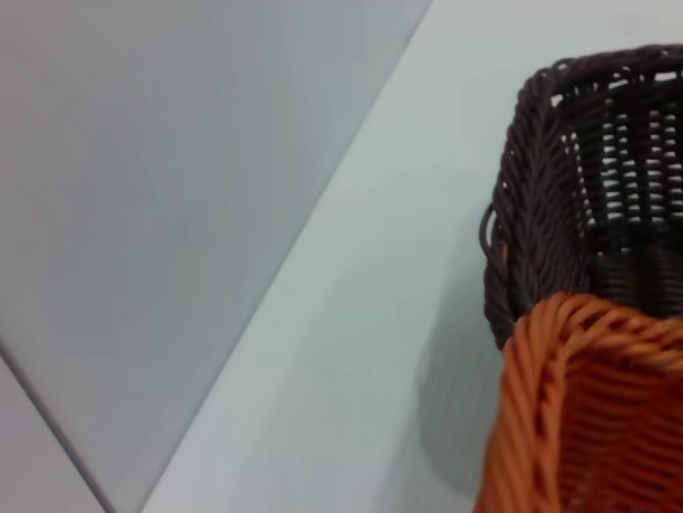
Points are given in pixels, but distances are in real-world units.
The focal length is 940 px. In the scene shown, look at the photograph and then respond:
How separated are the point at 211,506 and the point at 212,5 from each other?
9.81 inches

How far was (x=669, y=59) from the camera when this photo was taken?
493 mm

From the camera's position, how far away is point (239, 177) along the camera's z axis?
520 millimetres

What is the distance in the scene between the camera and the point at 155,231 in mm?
446

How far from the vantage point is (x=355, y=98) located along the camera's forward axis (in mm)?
674

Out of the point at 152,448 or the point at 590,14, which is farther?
the point at 590,14

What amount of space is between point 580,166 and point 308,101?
0.18 metres

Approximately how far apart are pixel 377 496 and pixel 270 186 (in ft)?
0.65

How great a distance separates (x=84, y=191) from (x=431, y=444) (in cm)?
20.9

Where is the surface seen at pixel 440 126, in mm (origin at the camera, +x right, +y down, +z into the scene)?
(69, -91, 668)

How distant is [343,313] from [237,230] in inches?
3.11

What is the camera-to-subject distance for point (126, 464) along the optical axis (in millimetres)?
446

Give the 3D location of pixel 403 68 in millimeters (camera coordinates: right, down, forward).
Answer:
(47, -143, 730)

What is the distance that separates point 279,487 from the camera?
465 mm

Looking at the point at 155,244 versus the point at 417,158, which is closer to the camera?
the point at 155,244

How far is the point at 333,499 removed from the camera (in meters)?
0.46

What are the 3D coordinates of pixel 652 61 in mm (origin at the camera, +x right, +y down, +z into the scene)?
(158, -99, 494)

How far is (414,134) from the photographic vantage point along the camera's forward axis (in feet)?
2.19

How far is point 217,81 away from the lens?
48.6 centimetres

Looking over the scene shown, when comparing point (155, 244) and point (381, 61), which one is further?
point (381, 61)

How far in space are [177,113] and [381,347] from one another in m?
0.17
